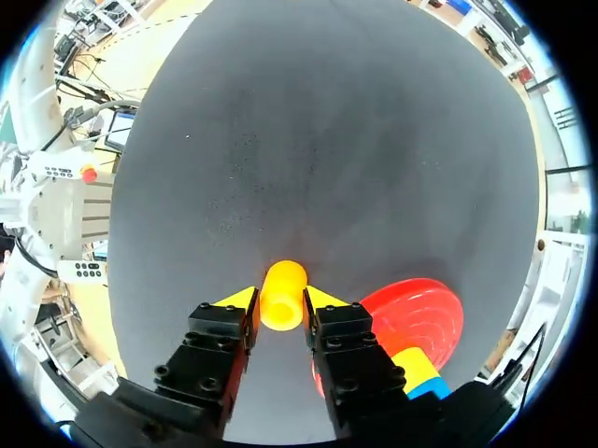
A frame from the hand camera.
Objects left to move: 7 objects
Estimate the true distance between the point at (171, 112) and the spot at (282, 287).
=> approx. 185 mm
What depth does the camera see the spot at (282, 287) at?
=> approx. 108 mm
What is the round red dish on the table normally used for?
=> A dish like that is normally used for holding or serving food.
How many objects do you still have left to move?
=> I still have 7 objects left to move.
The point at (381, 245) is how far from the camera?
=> approx. 141 mm
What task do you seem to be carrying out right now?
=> I seem to be picking up or placing a small yellow-orange object with my gripper, near a red plate.
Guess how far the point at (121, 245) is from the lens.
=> approx. 157 mm
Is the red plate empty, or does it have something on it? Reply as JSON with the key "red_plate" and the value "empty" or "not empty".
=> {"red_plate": "not empty"}
